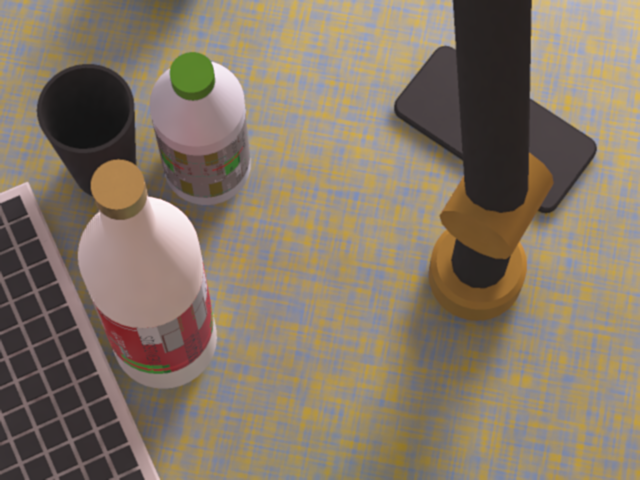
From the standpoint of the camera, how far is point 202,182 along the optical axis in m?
1.20

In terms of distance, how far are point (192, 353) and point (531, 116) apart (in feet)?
1.07

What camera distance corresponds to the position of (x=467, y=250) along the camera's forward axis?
1.13m

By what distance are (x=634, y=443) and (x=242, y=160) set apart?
34.8 centimetres

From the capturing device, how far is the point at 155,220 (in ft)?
3.22

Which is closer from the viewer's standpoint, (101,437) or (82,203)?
(101,437)

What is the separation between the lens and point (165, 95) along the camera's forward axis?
1.13 meters

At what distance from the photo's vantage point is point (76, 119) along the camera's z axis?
1.22 meters

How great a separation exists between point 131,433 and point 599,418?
33.5cm

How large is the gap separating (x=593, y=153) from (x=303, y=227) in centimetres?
22.7

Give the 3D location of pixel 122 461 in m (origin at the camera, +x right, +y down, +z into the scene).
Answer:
(-0.139, 0.155, 1.161)

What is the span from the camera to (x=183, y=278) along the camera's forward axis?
3.351 ft

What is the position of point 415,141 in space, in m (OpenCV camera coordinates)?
(0.073, -0.075, 1.263)

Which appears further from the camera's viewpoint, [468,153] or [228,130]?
[228,130]

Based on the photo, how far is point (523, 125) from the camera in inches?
37.62

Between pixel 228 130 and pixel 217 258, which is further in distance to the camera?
pixel 217 258

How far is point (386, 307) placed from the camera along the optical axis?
1.22m
